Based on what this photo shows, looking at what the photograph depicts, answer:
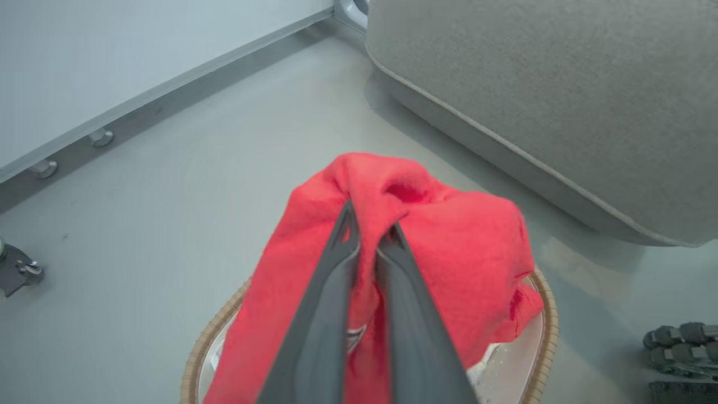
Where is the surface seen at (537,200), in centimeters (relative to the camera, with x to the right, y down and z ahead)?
(31.1, 1.1, 47.1)

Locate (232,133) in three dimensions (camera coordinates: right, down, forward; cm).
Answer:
(-24.0, -11.5, 51.3)

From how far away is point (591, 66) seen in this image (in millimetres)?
261

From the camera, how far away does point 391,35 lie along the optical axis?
1.315 ft

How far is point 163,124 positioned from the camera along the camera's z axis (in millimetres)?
516

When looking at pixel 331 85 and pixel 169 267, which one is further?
pixel 331 85

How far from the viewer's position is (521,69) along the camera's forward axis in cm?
30.4

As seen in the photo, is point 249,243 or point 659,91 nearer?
point 659,91

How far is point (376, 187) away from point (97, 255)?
0.49m

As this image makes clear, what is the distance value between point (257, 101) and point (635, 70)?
573mm

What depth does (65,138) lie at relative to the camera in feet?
1.32

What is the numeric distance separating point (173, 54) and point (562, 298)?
0.73m

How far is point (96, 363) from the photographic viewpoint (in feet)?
1.04

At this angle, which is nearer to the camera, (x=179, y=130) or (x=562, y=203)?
(x=562, y=203)

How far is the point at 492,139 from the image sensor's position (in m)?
0.39

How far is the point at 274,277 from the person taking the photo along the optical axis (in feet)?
0.38

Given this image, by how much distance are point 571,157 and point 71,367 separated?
0.67 metres

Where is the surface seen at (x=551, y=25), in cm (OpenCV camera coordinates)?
(19.2, -16.9, 26.5)

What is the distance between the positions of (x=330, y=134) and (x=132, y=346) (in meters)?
0.43

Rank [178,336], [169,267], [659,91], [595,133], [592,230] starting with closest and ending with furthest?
[659,91] < [595,133] < [178,336] < [169,267] < [592,230]

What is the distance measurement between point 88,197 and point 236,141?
0.25 meters

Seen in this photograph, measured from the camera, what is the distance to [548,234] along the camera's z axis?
0.44m

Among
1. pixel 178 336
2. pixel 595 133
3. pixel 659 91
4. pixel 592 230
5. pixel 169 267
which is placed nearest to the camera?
pixel 659 91
